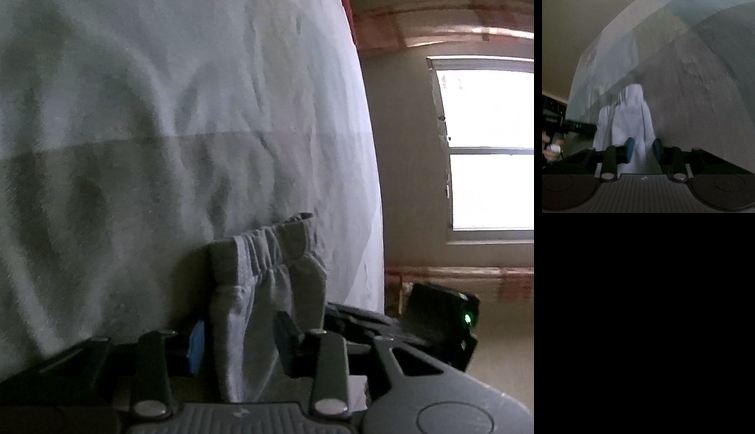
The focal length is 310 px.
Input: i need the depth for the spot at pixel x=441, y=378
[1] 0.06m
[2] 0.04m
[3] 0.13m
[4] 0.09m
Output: [1] 0.06m
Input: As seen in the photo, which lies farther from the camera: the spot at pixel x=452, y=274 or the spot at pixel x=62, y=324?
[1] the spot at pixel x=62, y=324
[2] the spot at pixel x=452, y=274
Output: [2] the spot at pixel x=452, y=274
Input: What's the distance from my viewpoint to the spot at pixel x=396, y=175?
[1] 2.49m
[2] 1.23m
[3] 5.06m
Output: [1] 2.49m
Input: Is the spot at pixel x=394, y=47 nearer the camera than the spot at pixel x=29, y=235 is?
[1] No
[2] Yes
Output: [1] No
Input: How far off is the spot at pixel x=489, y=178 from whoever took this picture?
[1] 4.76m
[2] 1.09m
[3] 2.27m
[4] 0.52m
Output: [3] 2.27m
